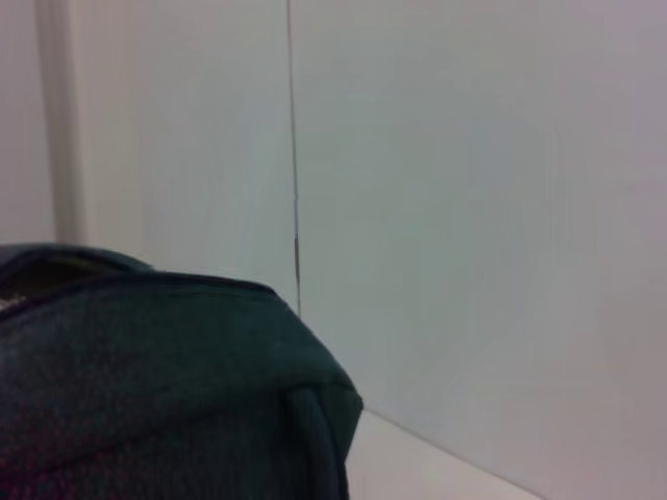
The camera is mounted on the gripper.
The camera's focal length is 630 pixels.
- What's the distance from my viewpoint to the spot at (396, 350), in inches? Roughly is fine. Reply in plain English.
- The spot at (396, 350) lies at roughly 20 inches from the camera.
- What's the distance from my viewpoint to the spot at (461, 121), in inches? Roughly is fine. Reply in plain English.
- The spot at (461, 121) lies at roughly 17 inches from the camera.
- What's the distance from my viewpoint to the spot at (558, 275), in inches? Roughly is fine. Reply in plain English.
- The spot at (558, 275) lies at roughly 15 inches from the camera.
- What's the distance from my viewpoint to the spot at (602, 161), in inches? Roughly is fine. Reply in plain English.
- The spot at (602, 161) lies at roughly 14 inches from the camera.
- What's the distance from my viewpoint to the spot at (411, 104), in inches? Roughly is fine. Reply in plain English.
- The spot at (411, 104) lies at roughly 18 inches from the camera.
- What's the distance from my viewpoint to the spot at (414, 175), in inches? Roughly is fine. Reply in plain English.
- The spot at (414, 175) lies at roughly 18 inches from the camera.
